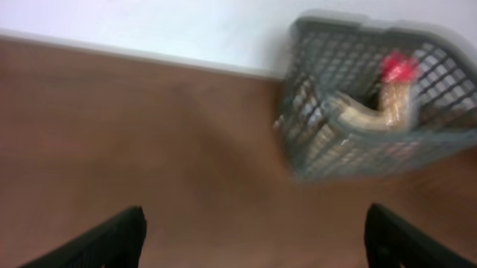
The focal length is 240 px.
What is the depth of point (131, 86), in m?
0.648
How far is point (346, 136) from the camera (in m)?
0.401
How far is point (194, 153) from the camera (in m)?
0.577
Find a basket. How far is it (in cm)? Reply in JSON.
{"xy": [341, 49], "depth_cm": 56.4}
